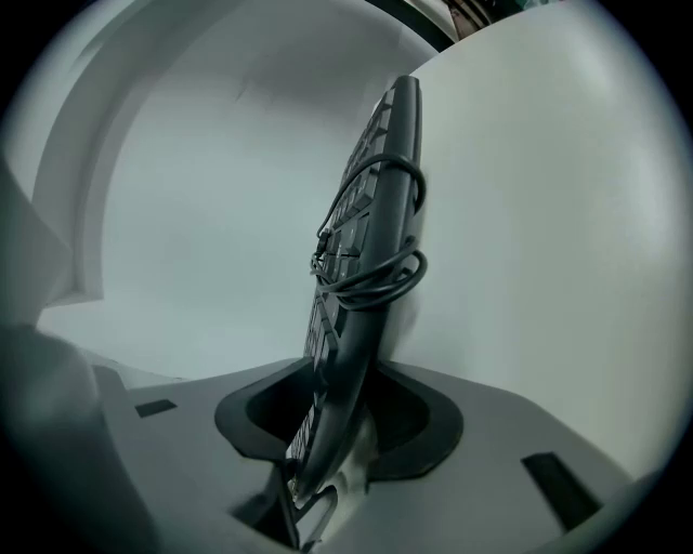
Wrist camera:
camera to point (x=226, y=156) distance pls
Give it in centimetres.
roughly 27.3 cm

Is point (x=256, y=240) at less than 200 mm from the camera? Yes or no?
no

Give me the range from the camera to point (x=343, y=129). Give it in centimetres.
roughly 36.4 cm

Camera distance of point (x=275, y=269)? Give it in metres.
roughly 0.384 m

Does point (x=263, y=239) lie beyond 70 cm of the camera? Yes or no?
no

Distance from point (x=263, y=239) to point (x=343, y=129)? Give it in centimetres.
roughly 37.4 cm

